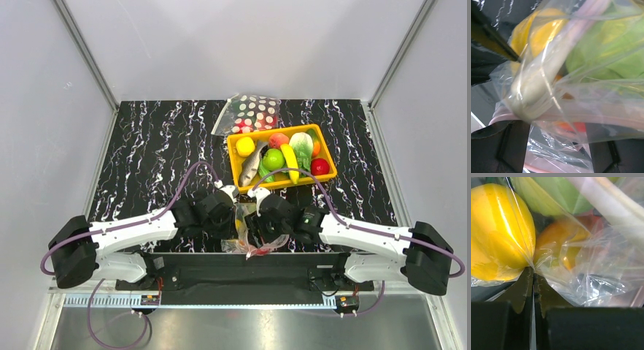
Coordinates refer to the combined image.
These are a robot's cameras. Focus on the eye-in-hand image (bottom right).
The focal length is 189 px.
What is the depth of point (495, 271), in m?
0.139
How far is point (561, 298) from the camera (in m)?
0.087
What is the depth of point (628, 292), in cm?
11.8
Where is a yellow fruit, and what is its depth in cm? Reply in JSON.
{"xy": [488, 231], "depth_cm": 12.7}
